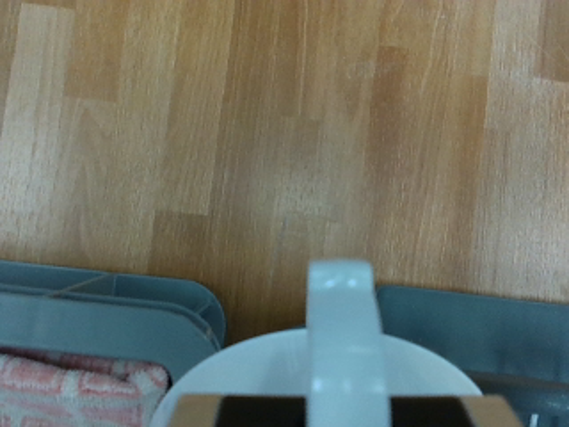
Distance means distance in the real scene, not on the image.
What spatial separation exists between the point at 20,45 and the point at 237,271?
161 mm

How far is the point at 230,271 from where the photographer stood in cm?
28.8

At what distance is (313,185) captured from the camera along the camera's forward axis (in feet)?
0.97

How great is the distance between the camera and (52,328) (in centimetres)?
16.3

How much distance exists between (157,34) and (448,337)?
0.22 metres

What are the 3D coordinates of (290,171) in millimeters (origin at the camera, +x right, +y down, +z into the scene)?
(-2, -22, 295)

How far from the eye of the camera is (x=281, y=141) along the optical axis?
0.29 m

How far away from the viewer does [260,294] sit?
289 mm

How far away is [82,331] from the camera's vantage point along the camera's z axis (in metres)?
0.16

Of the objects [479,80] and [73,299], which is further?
[479,80]

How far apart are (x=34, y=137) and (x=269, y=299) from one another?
0.15m

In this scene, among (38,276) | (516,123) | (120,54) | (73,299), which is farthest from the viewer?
(516,123)

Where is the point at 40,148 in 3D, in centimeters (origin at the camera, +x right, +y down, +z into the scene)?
(-13.0, -3.3, 28.0)

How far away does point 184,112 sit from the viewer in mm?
289

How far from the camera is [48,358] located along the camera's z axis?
16.9 cm

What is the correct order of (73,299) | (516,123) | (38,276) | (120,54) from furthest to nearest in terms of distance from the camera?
1. (516,123)
2. (120,54)
3. (38,276)
4. (73,299)

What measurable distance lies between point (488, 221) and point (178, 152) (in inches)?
6.90

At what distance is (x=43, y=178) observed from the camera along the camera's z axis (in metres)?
0.28

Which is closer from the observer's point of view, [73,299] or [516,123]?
[73,299]

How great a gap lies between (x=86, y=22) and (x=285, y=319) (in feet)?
0.61

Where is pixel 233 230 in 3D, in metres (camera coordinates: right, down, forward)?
(-0.032, 0.010, 0.289)

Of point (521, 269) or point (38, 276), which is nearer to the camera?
point (38, 276)

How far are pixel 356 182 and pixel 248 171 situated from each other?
0.06 meters
